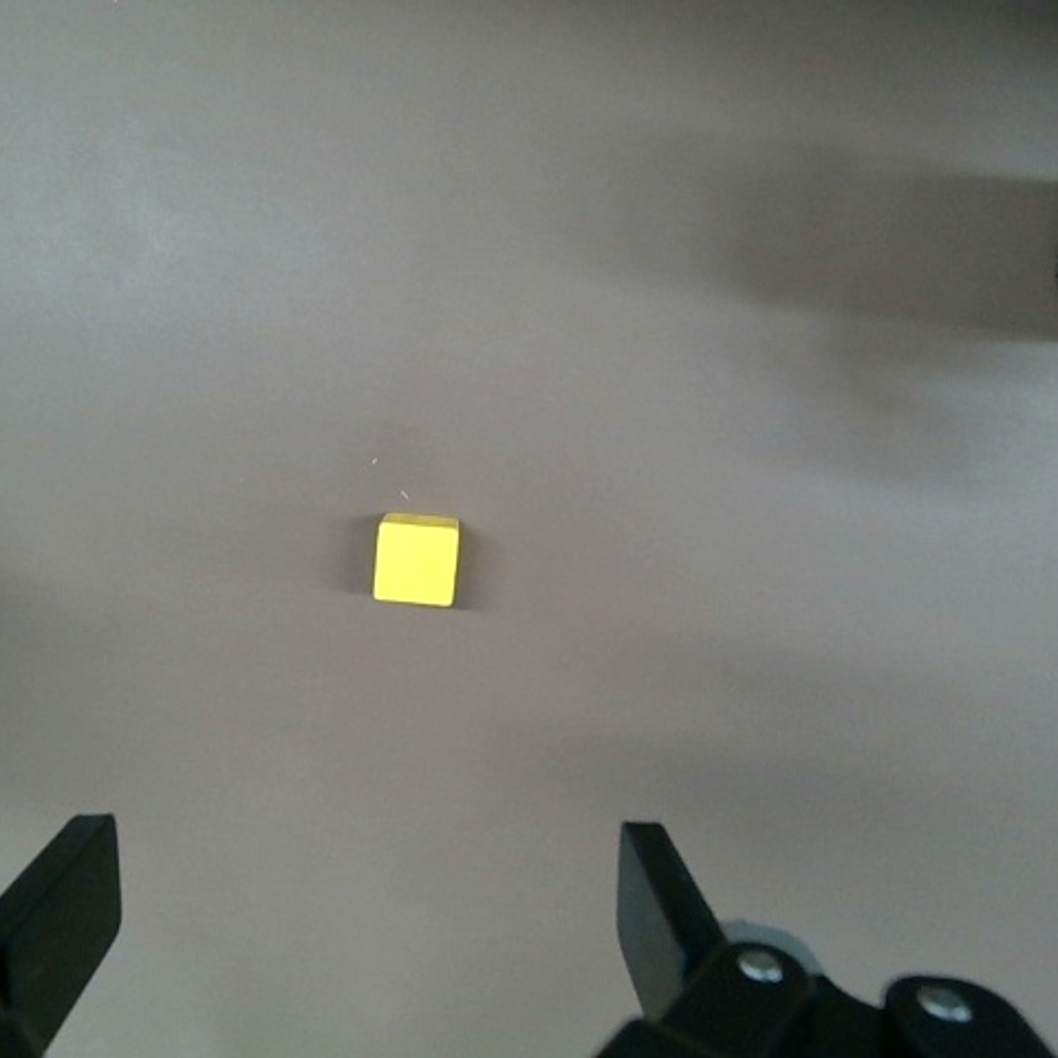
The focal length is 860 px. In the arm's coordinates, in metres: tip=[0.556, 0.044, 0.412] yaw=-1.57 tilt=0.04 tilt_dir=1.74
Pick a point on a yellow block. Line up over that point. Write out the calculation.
Yellow block: at (415, 563)
Where the gripper would land: (435, 555)
Offset right in the picture ≈ -0.013 m
Offset up in the picture ≈ -0.004 m
Picture right, in the arm's axes = (cos(yaw), sin(yaw)) = (cos(-1.57), sin(-1.57)) = (0.001, -1.000)
Picture up, in the arm's axes = (-sin(yaw), cos(yaw)) = (1.000, 0.001)
Move = offset right × picture right + offset up × picture up = -0.013 × (0.001, -1.000) + (-0.004) × (1.000, 0.001) = (-0.004, 0.013) m
Target = tip + move = (0.556, 0.044) + (-0.004, 0.013) = (0.552, 0.057) m
Distance to move = √((-0.004)² + 0.013²) = 0.014 m
Already lined up (within 0.02 m)? 0.014 < 0.02, so yes
